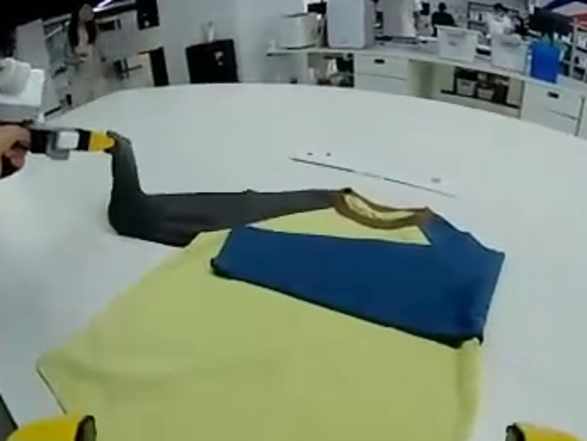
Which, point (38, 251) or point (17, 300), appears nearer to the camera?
point (17, 300)

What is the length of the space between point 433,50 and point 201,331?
9.118ft

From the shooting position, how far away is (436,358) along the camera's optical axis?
0.261 meters

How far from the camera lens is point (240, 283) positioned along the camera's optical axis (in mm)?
356

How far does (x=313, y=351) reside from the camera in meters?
0.281

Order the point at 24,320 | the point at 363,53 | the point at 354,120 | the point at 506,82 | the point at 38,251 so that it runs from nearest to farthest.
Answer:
the point at 24,320 < the point at 38,251 < the point at 354,120 < the point at 363,53 < the point at 506,82

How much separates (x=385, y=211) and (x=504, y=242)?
161 millimetres

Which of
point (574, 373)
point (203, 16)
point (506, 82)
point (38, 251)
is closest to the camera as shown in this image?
point (574, 373)

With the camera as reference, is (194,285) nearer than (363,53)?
Yes

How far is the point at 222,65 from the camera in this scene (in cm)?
268.6

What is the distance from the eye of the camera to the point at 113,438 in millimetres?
218

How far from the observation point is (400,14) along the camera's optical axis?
357.1cm

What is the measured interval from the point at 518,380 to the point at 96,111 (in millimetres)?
1644

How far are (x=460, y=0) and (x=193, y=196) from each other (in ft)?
21.101

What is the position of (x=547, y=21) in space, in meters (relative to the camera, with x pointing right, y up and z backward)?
(3.750, 3.110, -3.757)

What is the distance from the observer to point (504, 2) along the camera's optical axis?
4402 mm

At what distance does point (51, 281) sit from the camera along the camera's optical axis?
0.386 meters

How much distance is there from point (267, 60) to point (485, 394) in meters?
3.135

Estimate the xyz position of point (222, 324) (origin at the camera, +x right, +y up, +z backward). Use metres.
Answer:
(-0.065, -0.094, -0.313)

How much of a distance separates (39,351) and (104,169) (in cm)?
49.0

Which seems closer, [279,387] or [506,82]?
[279,387]

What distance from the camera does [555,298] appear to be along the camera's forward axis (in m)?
0.294

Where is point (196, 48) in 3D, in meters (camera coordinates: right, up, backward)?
(-0.788, 1.439, -2.653)
